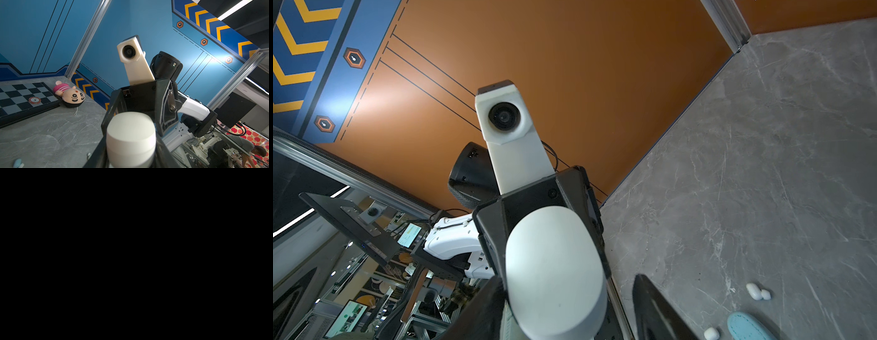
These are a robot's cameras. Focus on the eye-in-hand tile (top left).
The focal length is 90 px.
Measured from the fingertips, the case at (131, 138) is 3 cm away.
